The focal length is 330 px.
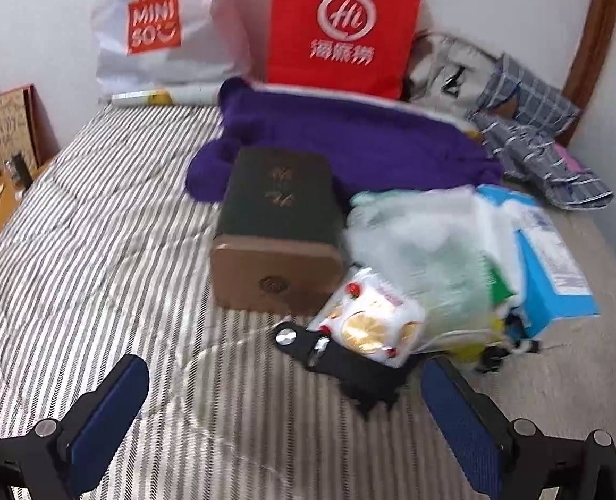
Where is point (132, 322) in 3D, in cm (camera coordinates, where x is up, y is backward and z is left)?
(-5.1, -20.3, 12.4)

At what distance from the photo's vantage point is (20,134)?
0.506 metres

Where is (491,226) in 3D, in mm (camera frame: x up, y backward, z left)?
(18, -212, -134)

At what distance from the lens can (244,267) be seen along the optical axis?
192mm

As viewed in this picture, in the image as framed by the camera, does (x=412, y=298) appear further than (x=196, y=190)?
No

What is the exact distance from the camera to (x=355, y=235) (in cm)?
22.9

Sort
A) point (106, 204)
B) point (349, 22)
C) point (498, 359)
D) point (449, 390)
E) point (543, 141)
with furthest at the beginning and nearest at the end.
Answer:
point (543, 141)
point (349, 22)
point (106, 204)
point (498, 359)
point (449, 390)

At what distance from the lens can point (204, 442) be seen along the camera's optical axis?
0.160 metres

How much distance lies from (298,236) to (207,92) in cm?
34.9

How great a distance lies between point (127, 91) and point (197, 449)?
19.49 inches

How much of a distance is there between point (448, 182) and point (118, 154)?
0.408 m

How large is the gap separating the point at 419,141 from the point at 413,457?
1.307 ft

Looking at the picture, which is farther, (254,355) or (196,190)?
(196,190)

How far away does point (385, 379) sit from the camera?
0.188 m

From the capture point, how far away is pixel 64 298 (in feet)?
0.664

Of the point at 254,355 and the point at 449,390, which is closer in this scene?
the point at 449,390

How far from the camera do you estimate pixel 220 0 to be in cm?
34.6

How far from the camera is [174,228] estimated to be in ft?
0.884

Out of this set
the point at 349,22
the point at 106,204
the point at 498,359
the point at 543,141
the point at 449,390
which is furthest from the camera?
the point at 543,141

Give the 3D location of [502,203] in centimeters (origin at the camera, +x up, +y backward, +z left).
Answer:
(4.6, -27.1, -18.6)

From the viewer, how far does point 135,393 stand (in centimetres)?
8.9

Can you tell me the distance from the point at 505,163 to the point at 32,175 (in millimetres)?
961

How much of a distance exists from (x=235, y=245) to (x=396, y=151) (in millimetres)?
302
